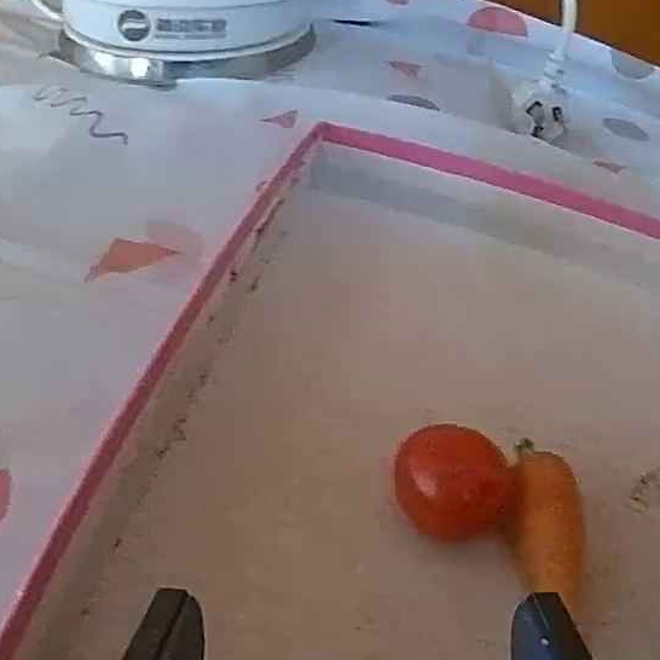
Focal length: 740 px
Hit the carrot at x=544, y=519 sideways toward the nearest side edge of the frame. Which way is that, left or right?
right
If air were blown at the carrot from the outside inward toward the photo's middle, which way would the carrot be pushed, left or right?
left
